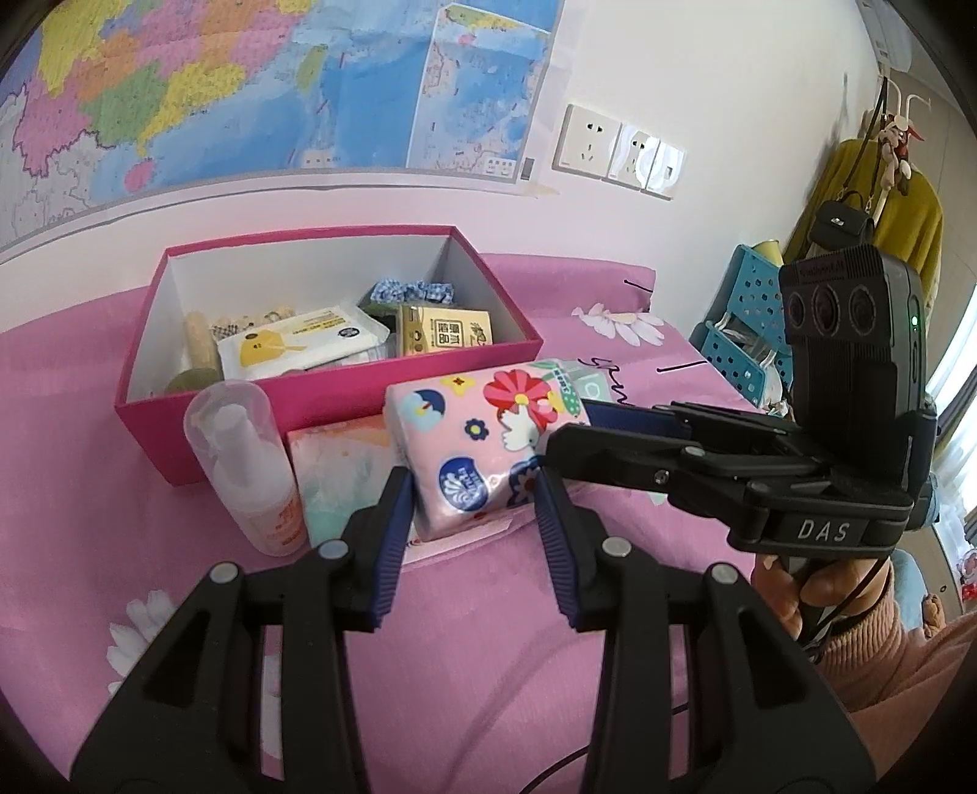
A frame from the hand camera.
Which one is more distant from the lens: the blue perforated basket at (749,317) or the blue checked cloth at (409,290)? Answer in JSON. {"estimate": "blue perforated basket"}
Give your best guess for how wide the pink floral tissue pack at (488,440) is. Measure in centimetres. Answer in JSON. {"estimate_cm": 5.0}
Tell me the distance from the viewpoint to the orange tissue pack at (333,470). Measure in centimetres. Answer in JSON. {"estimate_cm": 19.2}
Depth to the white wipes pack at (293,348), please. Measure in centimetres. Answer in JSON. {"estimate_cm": 24.9}
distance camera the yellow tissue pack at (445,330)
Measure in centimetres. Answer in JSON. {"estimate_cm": 28.2}
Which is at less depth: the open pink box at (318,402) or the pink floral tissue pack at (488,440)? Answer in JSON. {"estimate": "pink floral tissue pack"}
